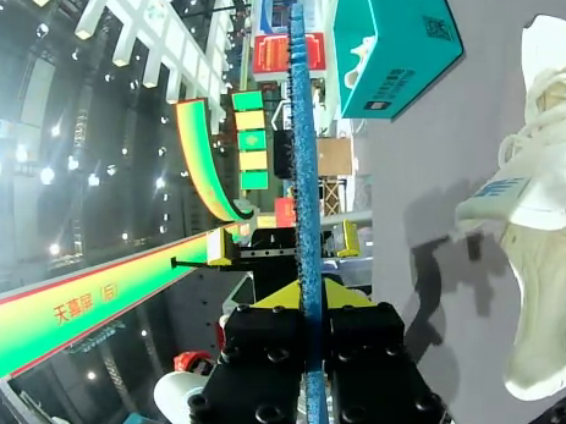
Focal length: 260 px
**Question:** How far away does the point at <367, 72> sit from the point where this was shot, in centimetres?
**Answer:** Close to 36cm.

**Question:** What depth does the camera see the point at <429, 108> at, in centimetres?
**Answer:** About 40cm from the camera.

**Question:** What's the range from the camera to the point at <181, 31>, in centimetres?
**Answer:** 594cm.

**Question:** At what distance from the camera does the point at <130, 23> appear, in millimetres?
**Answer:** Approximately 4073mm.

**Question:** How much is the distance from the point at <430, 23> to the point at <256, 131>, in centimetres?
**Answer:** Estimated: 750cm.

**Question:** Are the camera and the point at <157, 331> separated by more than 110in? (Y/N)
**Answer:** Y

